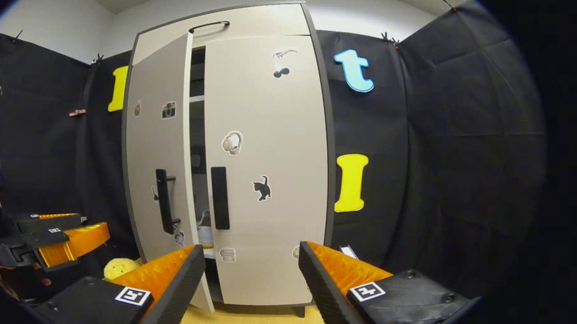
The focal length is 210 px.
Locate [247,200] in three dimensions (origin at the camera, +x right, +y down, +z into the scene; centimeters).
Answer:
(-8.9, 9.9, 43.9)

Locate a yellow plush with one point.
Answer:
(120, 268)

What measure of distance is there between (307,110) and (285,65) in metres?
0.131

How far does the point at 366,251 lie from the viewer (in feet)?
3.572

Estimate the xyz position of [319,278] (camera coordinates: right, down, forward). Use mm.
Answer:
(22, 76, 99)

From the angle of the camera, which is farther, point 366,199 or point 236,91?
point 366,199

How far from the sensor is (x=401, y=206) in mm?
1071

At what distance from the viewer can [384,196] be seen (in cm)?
105.4

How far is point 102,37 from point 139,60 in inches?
48.66

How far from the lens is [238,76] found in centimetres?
41.8

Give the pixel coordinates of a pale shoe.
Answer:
(205, 232)

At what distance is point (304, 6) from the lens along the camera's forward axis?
42.2 cm

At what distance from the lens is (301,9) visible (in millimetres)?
419

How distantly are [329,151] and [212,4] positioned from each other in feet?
4.528

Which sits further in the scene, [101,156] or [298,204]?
[101,156]

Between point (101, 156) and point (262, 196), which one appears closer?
point (262, 196)

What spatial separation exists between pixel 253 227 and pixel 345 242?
32.69 inches

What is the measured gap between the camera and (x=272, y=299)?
1.505ft

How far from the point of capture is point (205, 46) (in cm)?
40.8
